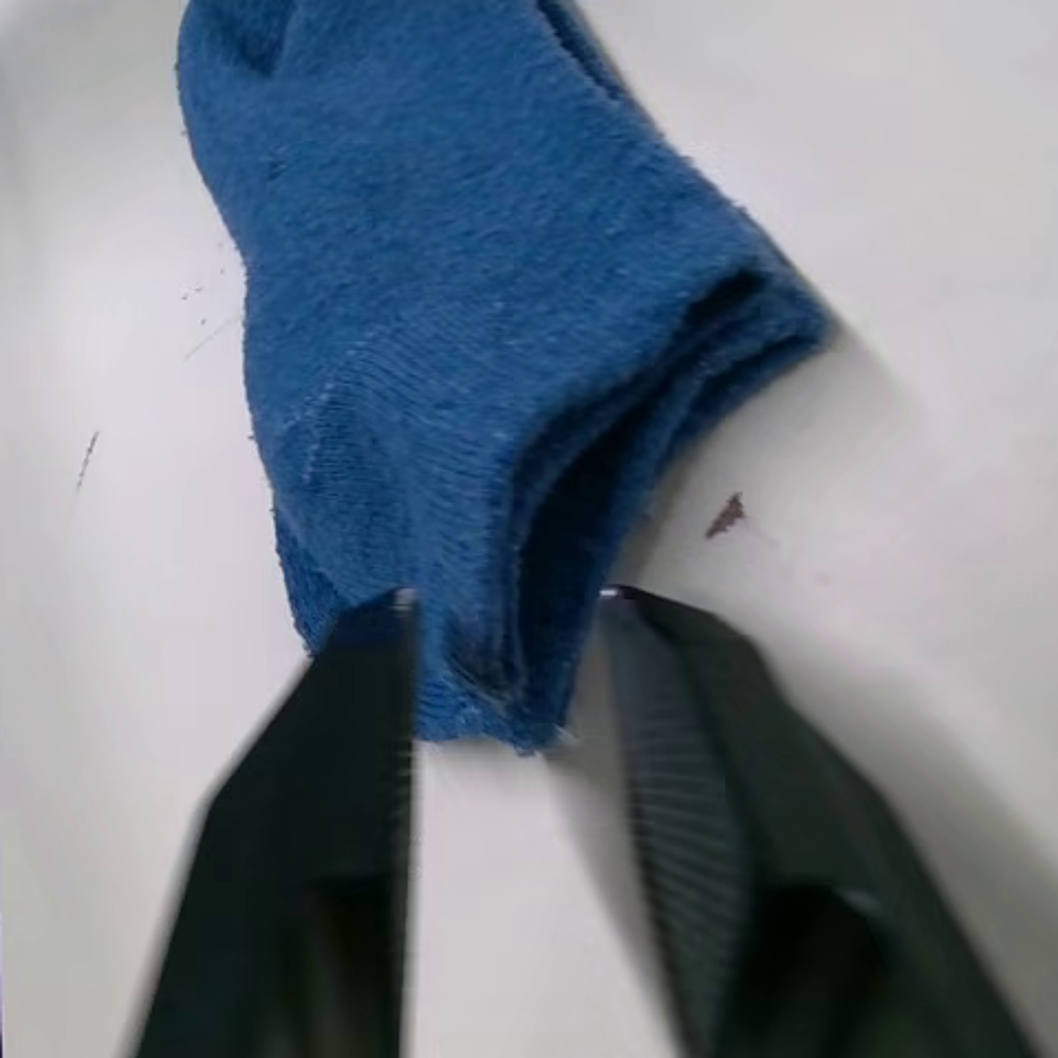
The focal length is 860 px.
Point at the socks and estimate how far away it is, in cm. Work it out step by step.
Location: (444, 311)
Opposite edges: (249, 400), (803, 280)
Apparent span = sqrt((803 - 249)^2 + (400 - 280)^2) = 567 px
True span ≈ 8.3 cm
Depth = focal length * true span / apparent span = 860 * 8.3 / 567 = 12.6 cm
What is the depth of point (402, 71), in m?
0.151
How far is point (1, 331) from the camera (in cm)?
24.2
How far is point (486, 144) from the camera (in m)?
0.131
